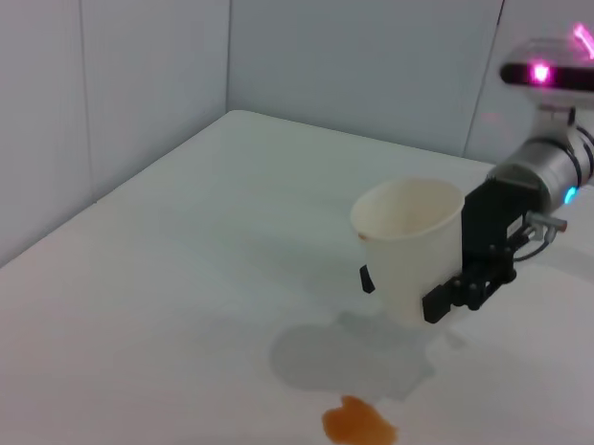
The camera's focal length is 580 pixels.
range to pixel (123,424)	0.383 metres
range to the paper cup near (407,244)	0.360 metres
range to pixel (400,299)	0.387 metres
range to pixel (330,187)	0.742 metres
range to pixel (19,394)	0.392 metres
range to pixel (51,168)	0.540 metres
